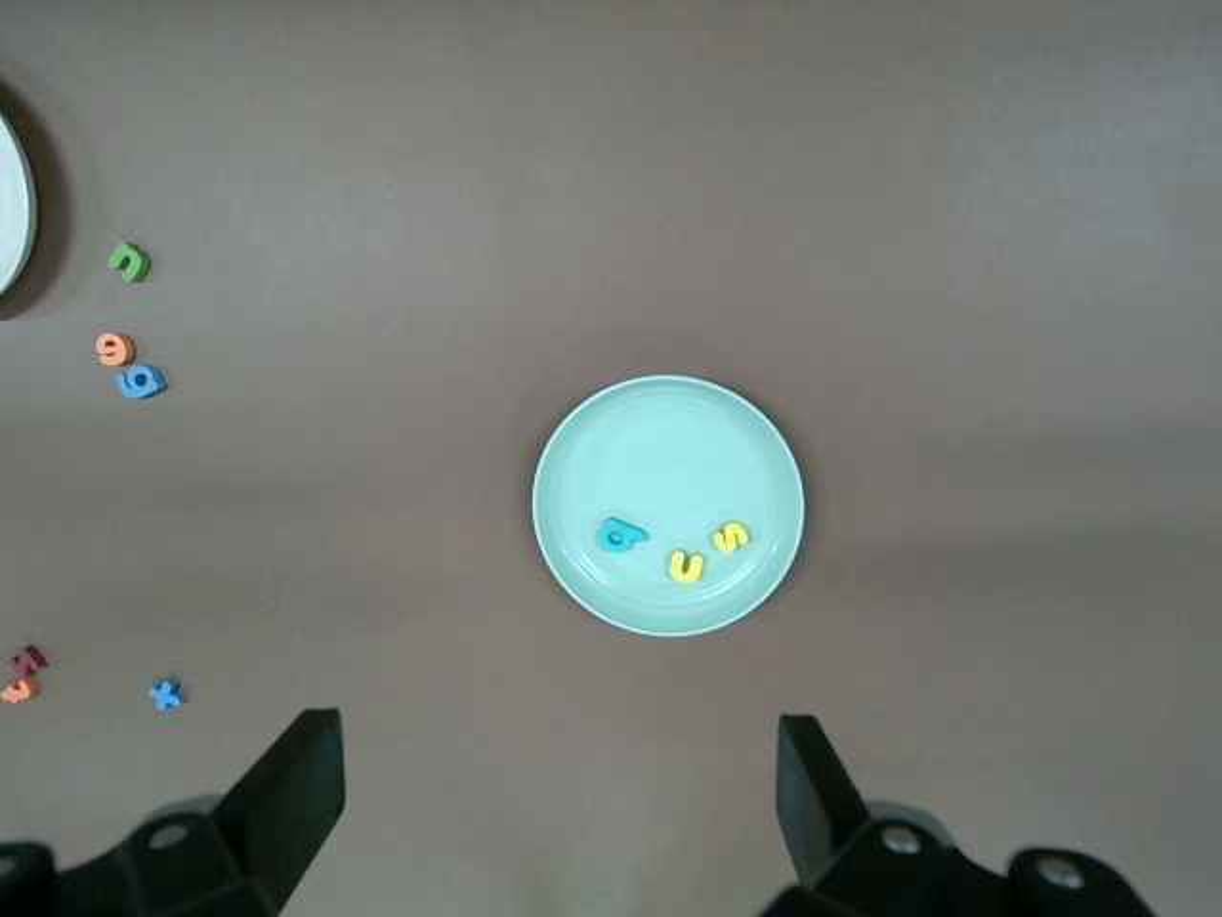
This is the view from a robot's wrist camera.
the blue plate at 669,457 physical width (cm):
20
the blue plate at 669,457 range from camera (cm):
56
